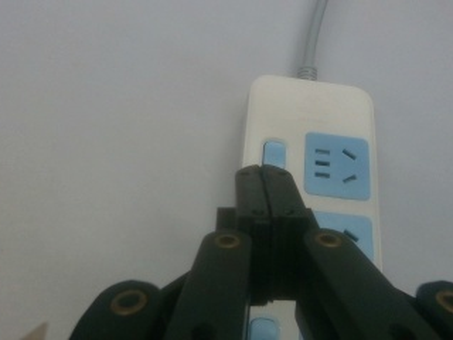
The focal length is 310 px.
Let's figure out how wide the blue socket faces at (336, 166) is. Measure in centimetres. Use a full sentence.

The blue socket faces at (336, 166) is roughly 3.4 centimetres across.

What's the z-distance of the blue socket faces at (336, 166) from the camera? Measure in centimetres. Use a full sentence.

The z-distance from the camera to the blue socket faces at (336, 166) is 15.9 centimetres.

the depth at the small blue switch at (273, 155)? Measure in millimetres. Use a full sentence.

The estimated depth of the small blue switch at (273, 155) from the camera is 158 millimetres.

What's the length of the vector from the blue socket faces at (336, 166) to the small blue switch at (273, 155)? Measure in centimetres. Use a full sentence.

The 3D distance between the blue socket faces at (336, 166) and the small blue switch at (273, 155) comes to 3.3 centimetres.

